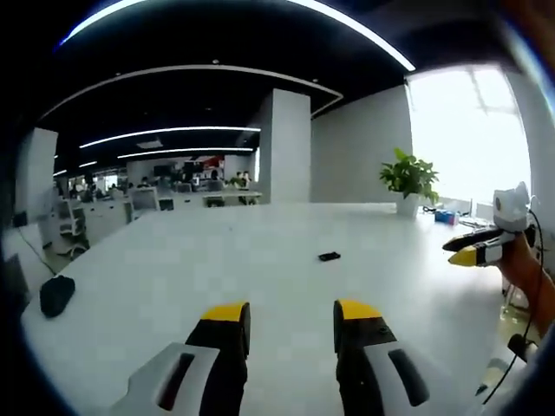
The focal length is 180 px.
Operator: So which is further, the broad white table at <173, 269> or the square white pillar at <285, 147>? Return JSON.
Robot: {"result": "square white pillar"}
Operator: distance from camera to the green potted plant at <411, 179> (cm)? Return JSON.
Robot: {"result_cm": 76.6}
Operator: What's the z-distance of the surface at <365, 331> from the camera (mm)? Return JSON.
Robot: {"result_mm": 69}
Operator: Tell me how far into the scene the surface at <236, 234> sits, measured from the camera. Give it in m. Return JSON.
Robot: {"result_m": 0.475}
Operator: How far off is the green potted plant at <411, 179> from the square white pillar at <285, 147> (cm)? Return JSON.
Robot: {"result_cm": 230.5}
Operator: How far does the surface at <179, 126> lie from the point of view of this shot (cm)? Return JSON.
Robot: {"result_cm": 356.7}
